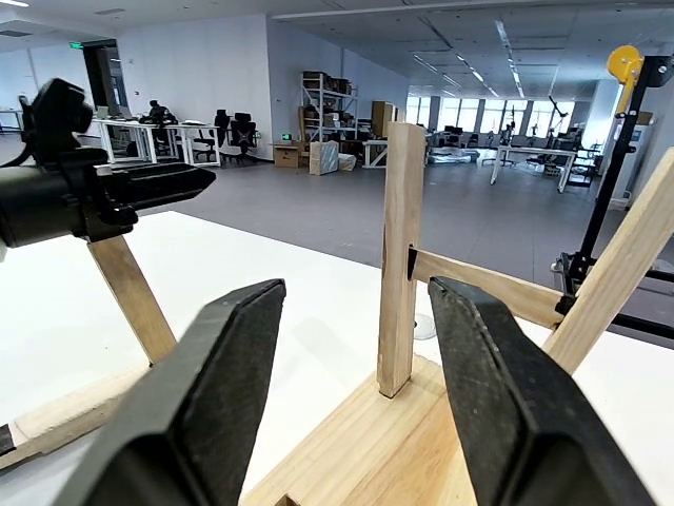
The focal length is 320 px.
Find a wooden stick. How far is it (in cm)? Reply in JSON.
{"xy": [405, 139], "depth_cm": 21.6}
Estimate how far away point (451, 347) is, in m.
0.083
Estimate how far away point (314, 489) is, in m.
0.201
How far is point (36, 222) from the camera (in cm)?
20.6
